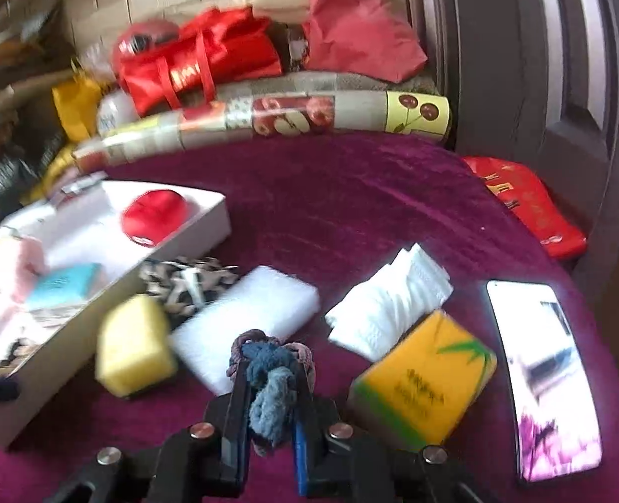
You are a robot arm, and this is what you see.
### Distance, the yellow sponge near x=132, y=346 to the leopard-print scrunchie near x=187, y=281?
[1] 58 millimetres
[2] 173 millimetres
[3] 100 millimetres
1

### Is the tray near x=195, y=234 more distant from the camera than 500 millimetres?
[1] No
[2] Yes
1

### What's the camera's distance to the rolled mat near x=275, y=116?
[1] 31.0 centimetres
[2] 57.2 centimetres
2

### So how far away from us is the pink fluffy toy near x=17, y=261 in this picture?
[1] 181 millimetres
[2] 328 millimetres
1

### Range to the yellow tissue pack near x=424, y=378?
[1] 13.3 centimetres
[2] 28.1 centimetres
1

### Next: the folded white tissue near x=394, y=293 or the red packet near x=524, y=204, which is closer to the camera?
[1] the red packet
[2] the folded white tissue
2

